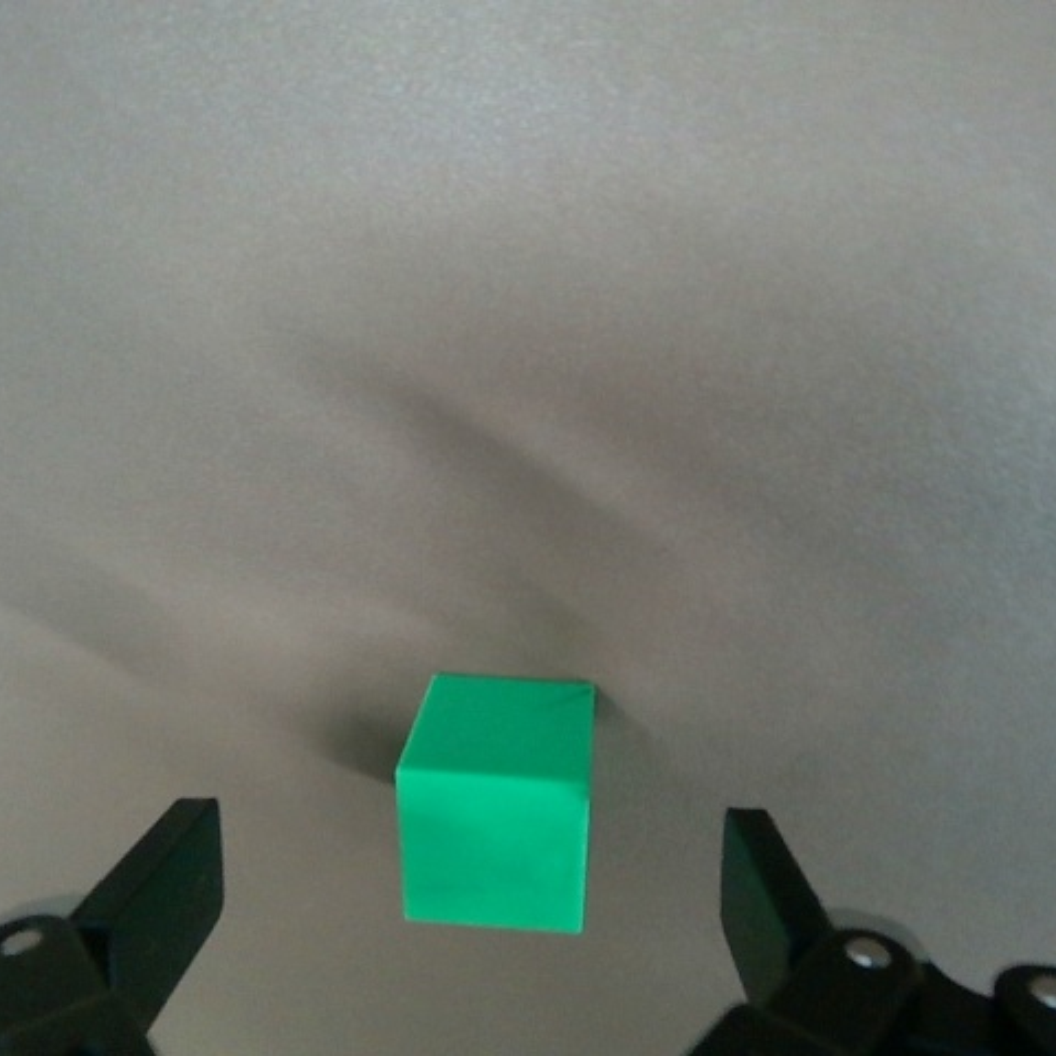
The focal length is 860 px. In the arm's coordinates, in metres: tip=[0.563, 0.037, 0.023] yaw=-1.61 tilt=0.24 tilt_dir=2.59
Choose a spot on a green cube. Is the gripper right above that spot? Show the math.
Green cube: at (498, 804)
Going straight down, the gripper lands at: (472, 859)
Gap right in the picture ≈ 0.008 m
Gap up in the picture ≈ 0.024 m
Picture right, in the arm's axes = (cos(yaw), sin(yaw)) = (cos(-1.61), sin(-1.61)) = (-0.039, -0.999)
Picture up, in the arm's axes = (-sin(yaw), cos(yaw)) = (0.999, -0.039)
Move = gap right × picture right + gap up × picture up = 0.008 × (-0.039, -0.999) + 0.024 × (0.999, -0.039) = (0.024, -0.009) m
New position = tip + move = (0.563, 0.037) + (0.024, -0.009) = (0.587, 0.028) m
Distance to move = √(0.024² + (-0.009)²) = 0.026 m
Lined up (within 0.02 m)? 0.026 ≥ 0.02, so no
